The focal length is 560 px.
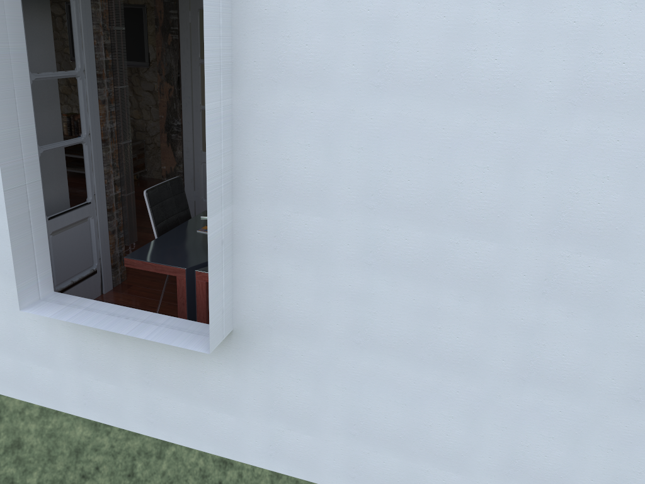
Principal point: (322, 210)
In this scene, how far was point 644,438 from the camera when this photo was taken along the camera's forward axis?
6.59ft

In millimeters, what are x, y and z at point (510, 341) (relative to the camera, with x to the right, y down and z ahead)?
(694, 481, 2059)

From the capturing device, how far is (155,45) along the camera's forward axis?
6694 millimetres

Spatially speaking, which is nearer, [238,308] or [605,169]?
[605,169]

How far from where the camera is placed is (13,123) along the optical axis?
2323 millimetres

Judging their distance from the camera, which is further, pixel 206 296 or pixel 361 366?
pixel 206 296

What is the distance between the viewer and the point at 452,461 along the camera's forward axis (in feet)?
7.48

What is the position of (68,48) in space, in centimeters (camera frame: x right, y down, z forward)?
(-322, -205, 707)

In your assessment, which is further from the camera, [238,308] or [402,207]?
[238,308]

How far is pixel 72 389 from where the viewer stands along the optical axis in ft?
9.30

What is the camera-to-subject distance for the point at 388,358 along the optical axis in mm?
2233

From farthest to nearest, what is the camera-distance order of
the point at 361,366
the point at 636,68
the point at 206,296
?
1. the point at 206,296
2. the point at 361,366
3. the point at 636,68

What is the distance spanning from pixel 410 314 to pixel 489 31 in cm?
105

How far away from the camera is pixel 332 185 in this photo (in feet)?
6.88

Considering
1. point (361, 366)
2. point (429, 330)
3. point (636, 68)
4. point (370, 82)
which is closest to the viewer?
point (636, 68)

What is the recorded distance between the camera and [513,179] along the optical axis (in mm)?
1889

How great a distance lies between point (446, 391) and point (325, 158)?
1.03 m

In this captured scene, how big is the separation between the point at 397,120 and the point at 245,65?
0.60 m

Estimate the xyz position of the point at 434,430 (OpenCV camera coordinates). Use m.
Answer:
(0.45, 0.89, 2.26)

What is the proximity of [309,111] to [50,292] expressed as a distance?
62.4 inches

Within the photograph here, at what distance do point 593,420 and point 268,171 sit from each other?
1521 millimetres

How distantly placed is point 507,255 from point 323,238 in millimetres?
681

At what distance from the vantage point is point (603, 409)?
2026 mm
